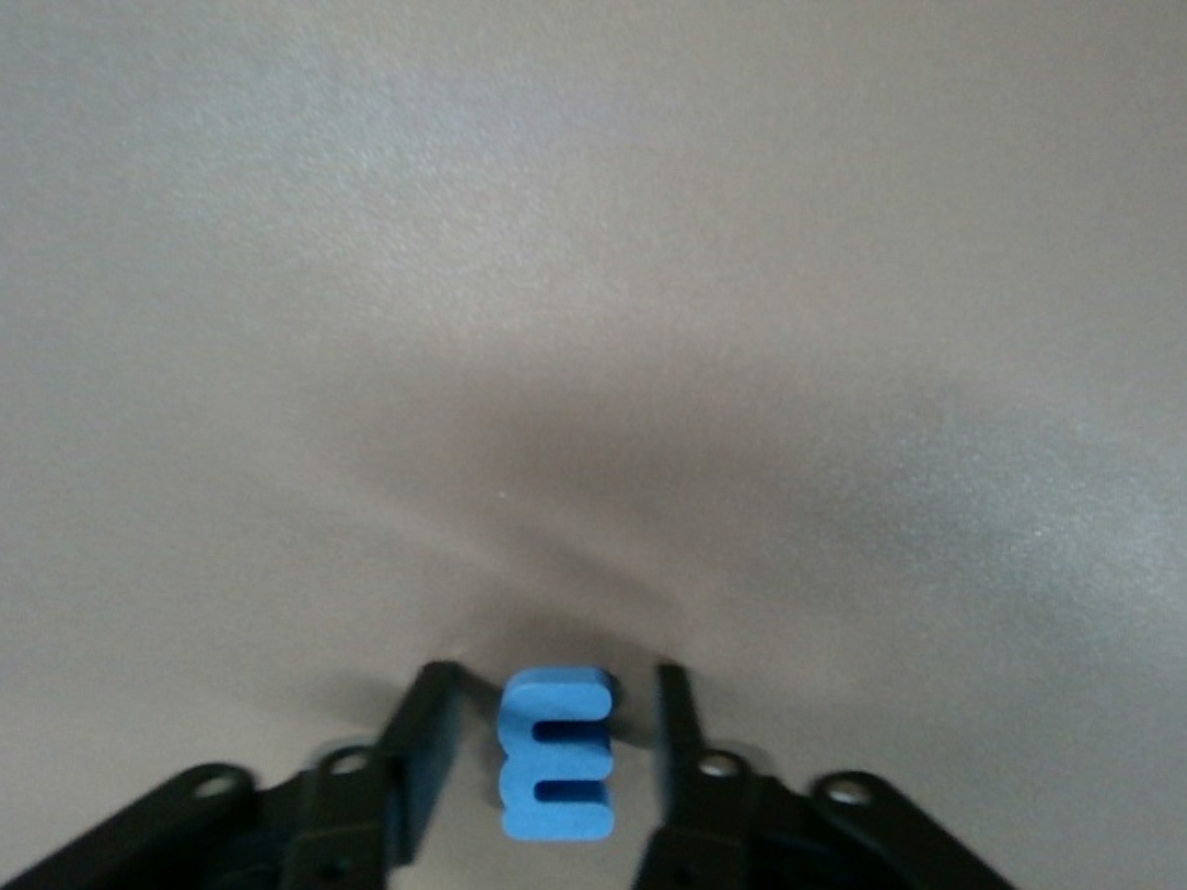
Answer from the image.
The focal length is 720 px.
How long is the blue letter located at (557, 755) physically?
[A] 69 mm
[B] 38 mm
[B] 38 mm
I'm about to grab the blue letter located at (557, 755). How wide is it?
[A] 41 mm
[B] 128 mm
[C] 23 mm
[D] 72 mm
[C] 23 mm
